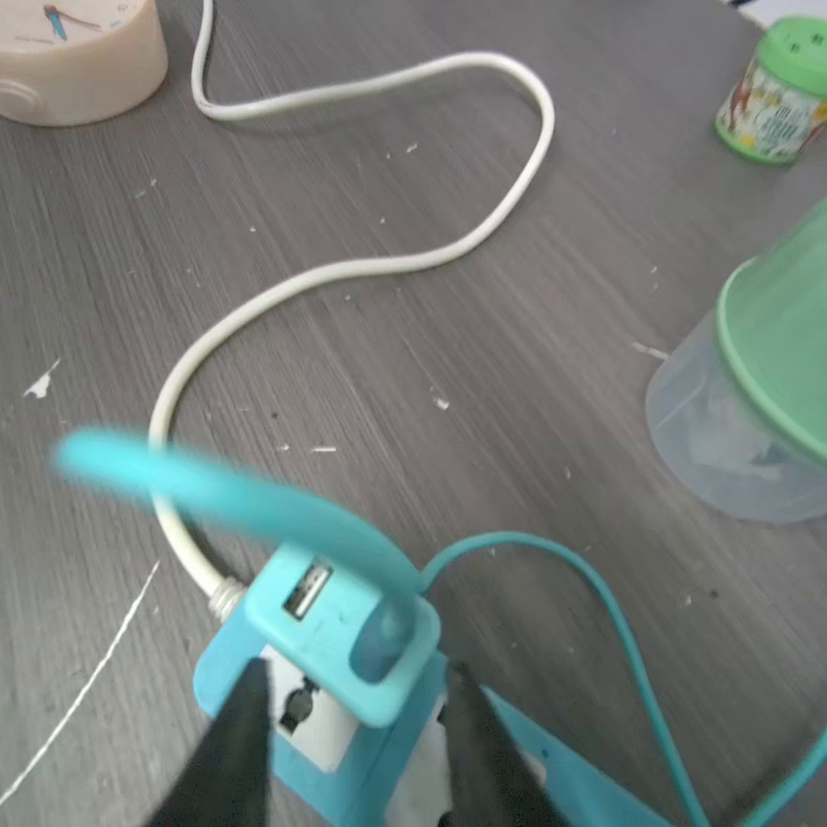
### How far off is the green-lidded jar at pixel x=817, y=64 from the hand's fingertips?
[A] 15.6 inches
[B] 27.8 inches
[C] 8.8 inches
[D] 4.9 inches
A

### Which way is the clock at pixel x=54, y=61 from the hand, and how far along each of the hand's axes?
[A] 7.2 inches left, then 5.5 inches up, then 9.8 inches forward
[B] 7.2 inches right, then 5.5 inches down, then 9.8 inches forward
[C] 7.2 inches left, then 5.5 inches down, then 9.8 inches forward
[D] 7.2 inches right, then 5.5 inches up, then 9.8 inches forward
A

